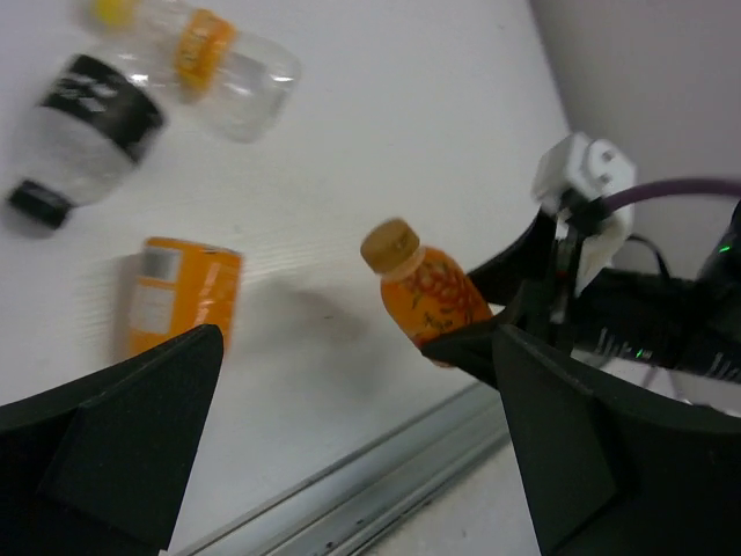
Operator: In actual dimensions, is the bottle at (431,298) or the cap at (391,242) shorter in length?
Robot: The cap.
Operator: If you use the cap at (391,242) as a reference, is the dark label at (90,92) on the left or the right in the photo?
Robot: Left.
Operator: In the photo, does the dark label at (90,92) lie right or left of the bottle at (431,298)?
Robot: Left.
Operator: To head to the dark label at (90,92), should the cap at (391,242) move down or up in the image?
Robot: Up.
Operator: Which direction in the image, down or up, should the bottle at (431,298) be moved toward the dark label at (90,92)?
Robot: Up.
